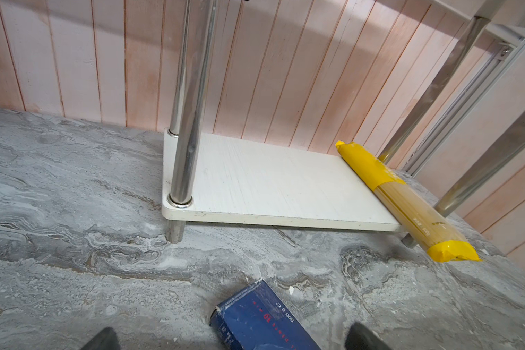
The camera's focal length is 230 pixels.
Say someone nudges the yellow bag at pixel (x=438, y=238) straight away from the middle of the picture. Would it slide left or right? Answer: right
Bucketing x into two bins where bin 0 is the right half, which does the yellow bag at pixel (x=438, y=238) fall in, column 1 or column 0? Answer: column 0
